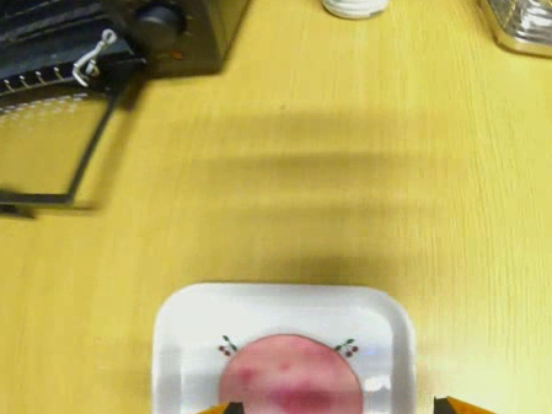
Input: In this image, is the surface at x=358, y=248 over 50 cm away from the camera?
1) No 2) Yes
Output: 1)
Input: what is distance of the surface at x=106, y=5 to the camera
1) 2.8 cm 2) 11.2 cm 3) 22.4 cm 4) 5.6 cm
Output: 3)
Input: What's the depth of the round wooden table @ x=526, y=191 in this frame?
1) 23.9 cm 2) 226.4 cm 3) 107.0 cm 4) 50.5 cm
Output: 1)
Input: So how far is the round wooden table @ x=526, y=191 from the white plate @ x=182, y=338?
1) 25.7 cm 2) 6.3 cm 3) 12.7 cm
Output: 1)
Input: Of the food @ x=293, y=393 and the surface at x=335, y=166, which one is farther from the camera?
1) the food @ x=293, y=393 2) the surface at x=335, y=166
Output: 2)
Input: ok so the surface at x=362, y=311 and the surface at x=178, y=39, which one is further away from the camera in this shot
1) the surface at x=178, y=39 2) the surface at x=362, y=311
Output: 1)
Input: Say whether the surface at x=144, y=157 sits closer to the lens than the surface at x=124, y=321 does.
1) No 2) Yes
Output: 1)
